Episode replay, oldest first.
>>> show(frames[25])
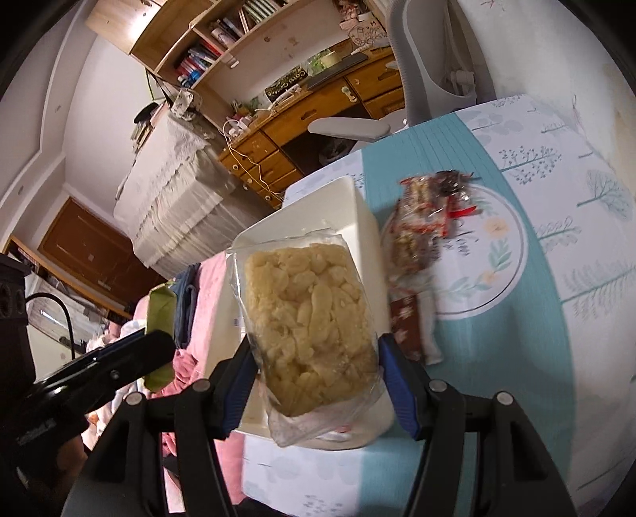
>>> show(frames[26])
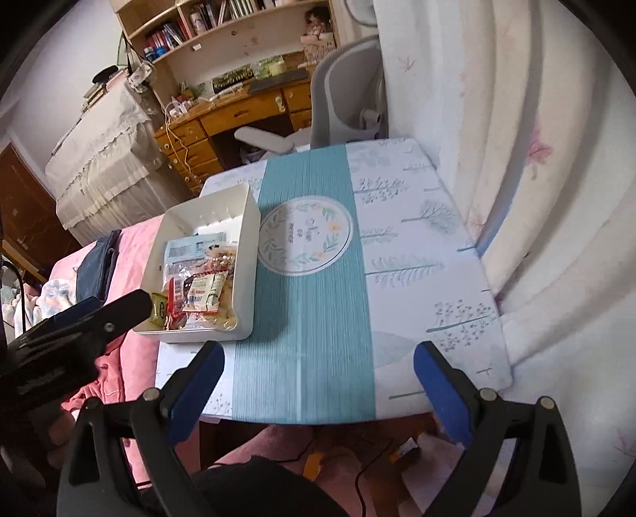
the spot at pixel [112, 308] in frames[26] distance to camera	9 cm.
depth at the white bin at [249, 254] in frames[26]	41 cm.
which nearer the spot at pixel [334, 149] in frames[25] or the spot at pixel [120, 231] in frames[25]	The spot at pixel [334, 149] in frames[25].
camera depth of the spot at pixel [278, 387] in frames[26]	34 cm.
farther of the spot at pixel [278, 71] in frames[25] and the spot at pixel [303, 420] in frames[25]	The spot at pixel [278, 71] in frames[25].
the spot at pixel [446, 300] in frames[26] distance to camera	35 cm.
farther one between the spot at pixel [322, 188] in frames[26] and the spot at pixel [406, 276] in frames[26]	The spot at pixel [322, 188] in frames[26].
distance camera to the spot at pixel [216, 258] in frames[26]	40 cm.
